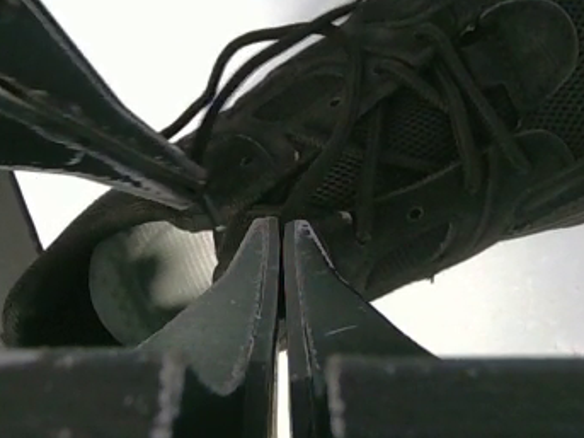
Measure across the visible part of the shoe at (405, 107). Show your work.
Actual span ≈ 8.7 cm
Edge pixels: (360, 7), (472, 256)
Span in pixels = √((472 - 360)² + (256 - 7)²) = 273 px
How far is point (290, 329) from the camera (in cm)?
8.6
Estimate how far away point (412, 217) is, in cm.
17.5
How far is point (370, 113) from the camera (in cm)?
18.5
